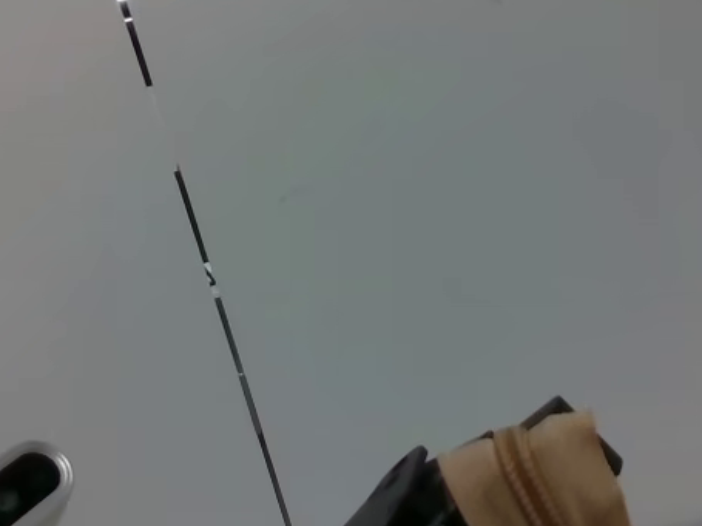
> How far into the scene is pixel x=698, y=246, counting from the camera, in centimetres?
About 66 centimetres.
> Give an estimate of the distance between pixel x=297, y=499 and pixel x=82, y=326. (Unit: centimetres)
About 19 centimetres.
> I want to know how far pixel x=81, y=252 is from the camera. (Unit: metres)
About 0.59 metres.
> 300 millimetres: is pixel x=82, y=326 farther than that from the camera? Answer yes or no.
Yes.
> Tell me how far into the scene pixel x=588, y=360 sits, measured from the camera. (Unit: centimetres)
About 66 centimetres.
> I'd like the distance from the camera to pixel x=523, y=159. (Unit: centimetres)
About 63 centimetres.
